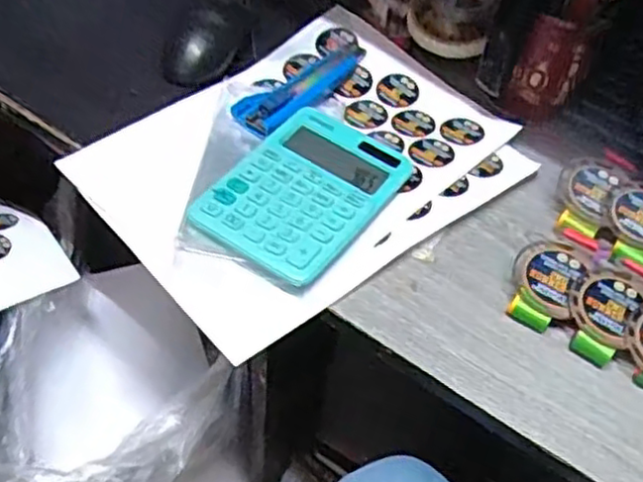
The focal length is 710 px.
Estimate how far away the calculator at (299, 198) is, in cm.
51.1
